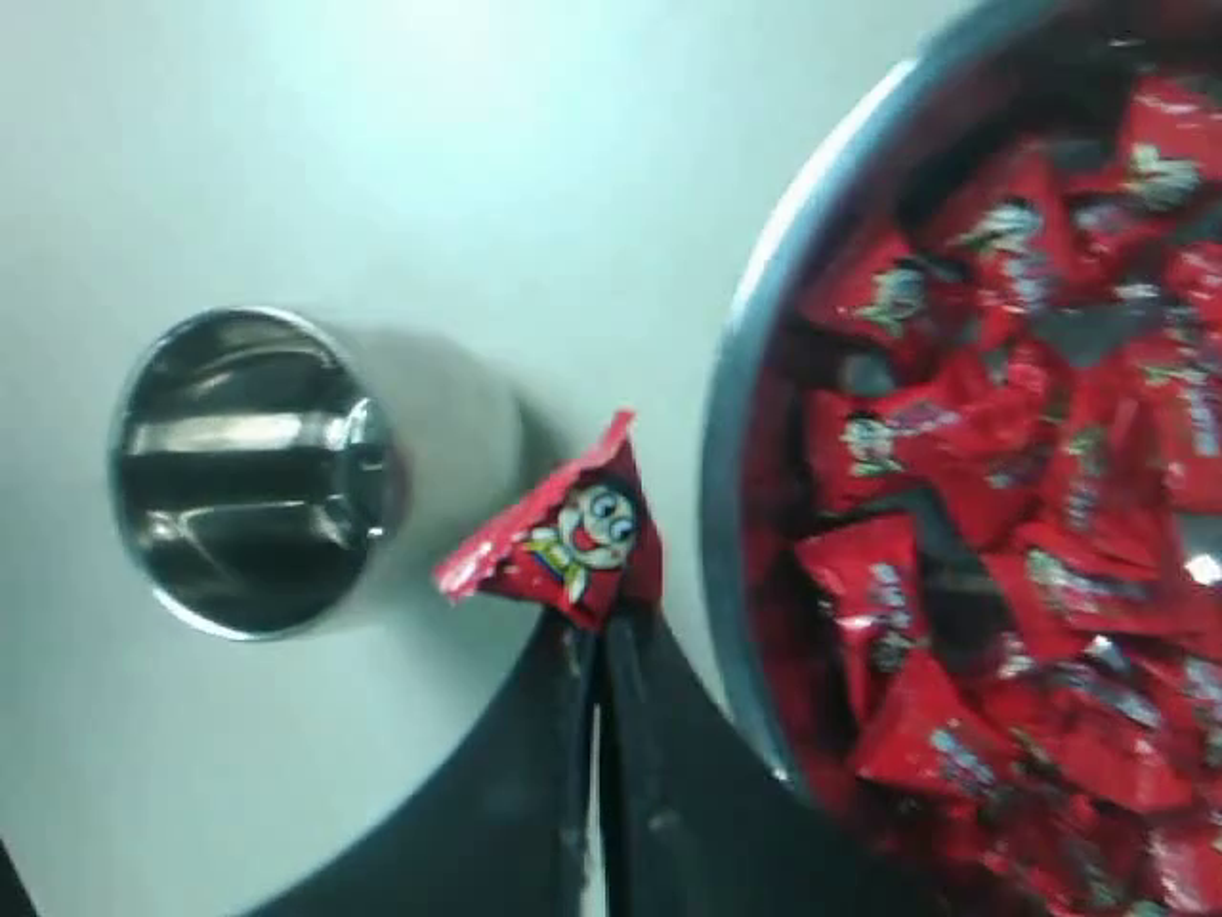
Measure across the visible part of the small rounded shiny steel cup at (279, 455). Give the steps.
Physical size ~ 8.0 cm
Endpoints: (123, 538), (467, 356)
Size in pixels = sqrt((467 - 123)**2 + (538 - 356)**2) = 389 px
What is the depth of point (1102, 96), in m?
0.196
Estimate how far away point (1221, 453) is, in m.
0.176
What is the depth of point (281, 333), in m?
0.193
